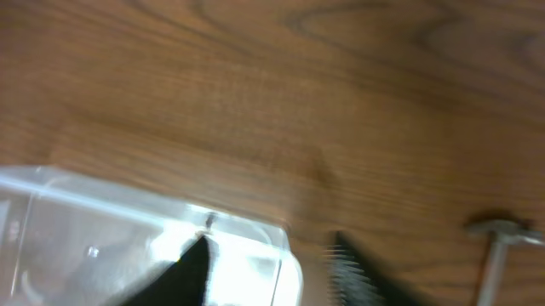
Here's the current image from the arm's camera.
In 3D, how far are the fingertips from the container seen at (94,233)?
Options: 1044 millimetres | 557 millimetres | 159 millimetres | 298 millimetres
-> 298 millimetres
